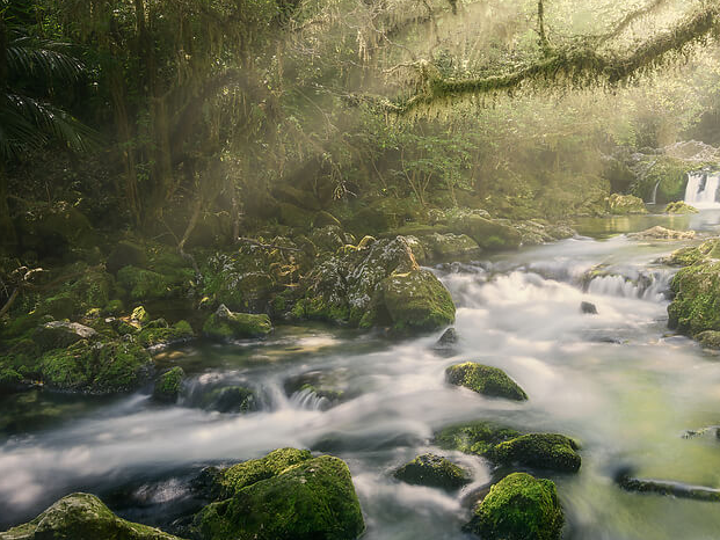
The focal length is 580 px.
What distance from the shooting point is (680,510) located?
4880mm

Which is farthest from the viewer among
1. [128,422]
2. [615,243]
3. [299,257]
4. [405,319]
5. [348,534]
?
[615,243]

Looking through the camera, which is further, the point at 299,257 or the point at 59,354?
the point at 299,257

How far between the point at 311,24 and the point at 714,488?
8507 mm

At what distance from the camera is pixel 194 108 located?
429 inches

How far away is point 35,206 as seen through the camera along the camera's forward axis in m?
11.1

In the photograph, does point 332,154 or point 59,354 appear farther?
point 332,154

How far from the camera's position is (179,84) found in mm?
10004

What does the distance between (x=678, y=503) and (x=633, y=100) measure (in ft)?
58.4

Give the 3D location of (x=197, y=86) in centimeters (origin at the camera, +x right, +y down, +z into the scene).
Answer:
(-285, -323, 995)

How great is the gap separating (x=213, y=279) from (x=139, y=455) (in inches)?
195

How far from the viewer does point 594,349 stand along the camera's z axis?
28.9ft

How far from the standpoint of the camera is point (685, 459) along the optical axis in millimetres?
5578

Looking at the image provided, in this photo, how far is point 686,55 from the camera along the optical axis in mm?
5742

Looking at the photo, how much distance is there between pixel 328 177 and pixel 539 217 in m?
7.77

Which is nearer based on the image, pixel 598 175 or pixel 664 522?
pixel 664 522

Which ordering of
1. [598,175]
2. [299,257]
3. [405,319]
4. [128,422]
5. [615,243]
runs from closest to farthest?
[128,422]
[405,319]
[299,257]
[615,243]
[598,175]

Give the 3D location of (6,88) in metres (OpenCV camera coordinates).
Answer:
(-5.52, -2.84, 8.84)

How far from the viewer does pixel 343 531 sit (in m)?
4.67

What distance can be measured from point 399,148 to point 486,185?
5131mm

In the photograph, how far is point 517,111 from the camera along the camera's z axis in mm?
16757

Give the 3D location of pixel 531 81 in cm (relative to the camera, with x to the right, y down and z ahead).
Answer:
(201, -222, 670)

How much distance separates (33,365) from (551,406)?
655 cm
